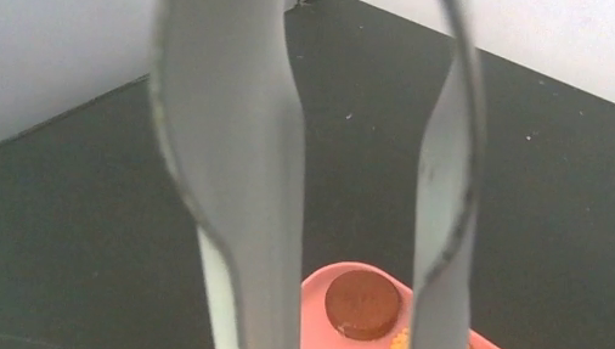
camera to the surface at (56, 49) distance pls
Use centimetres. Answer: 51.3 centimeters
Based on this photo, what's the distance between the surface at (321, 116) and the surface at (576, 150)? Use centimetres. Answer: 22.1 centimeters
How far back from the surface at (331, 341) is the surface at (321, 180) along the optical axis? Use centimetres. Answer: 11.2 centimeters
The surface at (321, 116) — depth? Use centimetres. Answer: 48.2 centimeters
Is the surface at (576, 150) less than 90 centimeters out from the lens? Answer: yes
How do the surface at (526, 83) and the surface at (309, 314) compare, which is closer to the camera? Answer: the surface at (309, 314)
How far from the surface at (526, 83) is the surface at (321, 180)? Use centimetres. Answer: 24.7 centimeters
